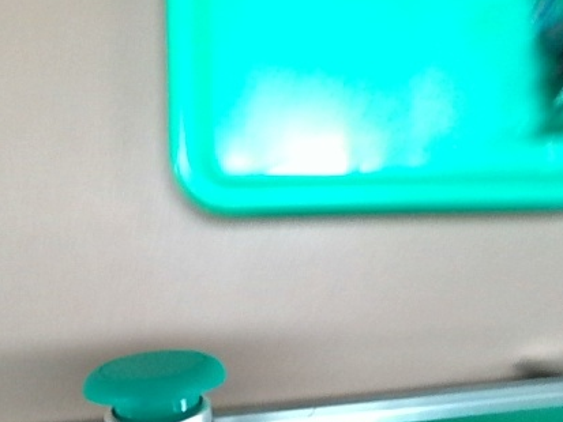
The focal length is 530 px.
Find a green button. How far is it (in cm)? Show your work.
Pixel: (154, 387)
Edges: (82, 387), (213, 387)
Size in the image = 213 - 82 = 131 px
Physical size ≈ 3.7 cm
Depth = focal length * physical size / size in the image = 530 * 3.7 / 131 = 15.0 cm
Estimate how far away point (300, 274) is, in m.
0.280
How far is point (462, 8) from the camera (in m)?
0.278
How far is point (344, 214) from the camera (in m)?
0.279
